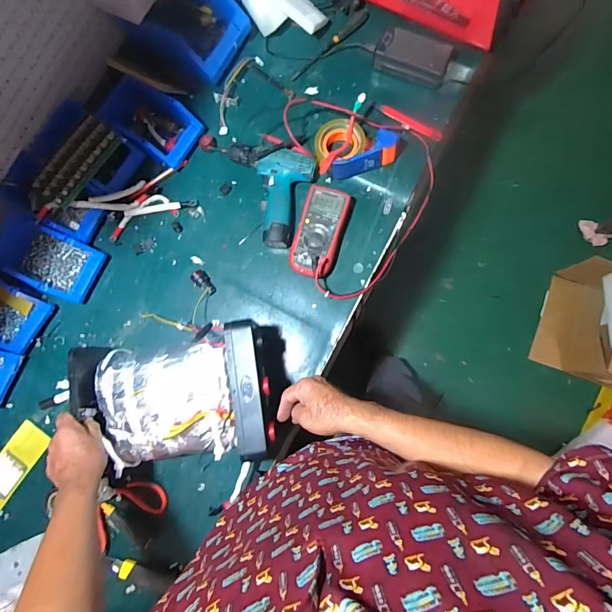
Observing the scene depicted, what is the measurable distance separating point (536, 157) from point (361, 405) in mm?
1272

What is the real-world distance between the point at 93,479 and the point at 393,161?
75.7cm

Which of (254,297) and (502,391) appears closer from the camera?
(254,297)

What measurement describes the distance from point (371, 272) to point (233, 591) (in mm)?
592

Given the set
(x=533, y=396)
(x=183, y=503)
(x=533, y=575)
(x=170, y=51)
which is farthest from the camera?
(x=533, y=396)

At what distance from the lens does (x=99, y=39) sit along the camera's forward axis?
0.79 meters

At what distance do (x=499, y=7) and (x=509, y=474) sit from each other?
2.623 ft

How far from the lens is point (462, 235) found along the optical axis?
1407 millimetres

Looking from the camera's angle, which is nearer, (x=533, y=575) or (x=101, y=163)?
(x=533, y=575)

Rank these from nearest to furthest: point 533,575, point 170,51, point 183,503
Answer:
point 533,575 → point 183,503 → point 170,51

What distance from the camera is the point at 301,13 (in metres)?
0.79

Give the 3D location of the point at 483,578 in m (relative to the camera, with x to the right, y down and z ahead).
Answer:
(0.099, 0.152, 0.219)

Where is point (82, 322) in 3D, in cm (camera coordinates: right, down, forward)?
(-45.1, 3.3, 79.1)

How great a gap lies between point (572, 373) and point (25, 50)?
173.4 cm

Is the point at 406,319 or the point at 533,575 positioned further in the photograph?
the point at 406,319

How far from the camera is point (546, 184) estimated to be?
1386 mm

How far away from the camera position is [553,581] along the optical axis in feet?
0.68

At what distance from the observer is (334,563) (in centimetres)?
25.7

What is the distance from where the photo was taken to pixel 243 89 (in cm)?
84.8

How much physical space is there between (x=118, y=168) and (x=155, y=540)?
0.71 m

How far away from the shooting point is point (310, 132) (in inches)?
32.22

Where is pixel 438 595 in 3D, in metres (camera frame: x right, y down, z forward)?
(0.072, 0.158, 0.214)

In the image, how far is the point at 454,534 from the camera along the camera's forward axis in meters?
0.25
